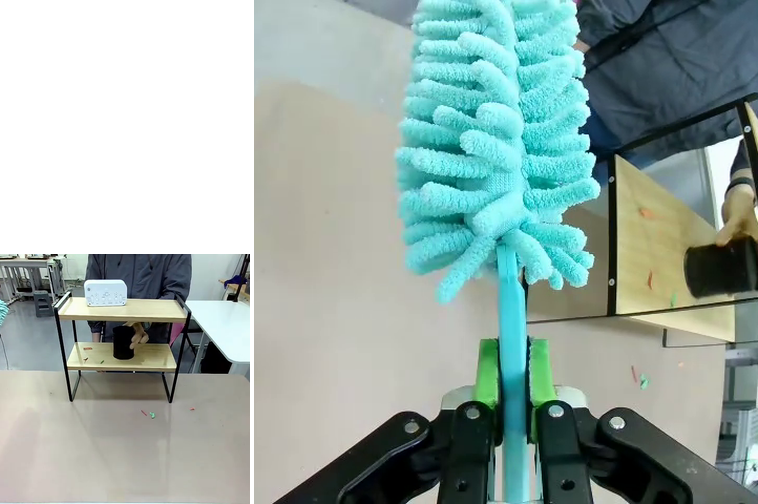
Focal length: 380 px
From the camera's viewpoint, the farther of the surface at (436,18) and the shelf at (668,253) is the shelf at (668,253).
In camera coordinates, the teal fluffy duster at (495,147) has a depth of 11.6 centimeters.
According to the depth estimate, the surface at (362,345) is 38.3 centimeters from the camera.
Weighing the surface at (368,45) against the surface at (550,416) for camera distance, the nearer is the surface at (550,416).
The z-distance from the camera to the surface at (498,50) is 12.1 centimeters.
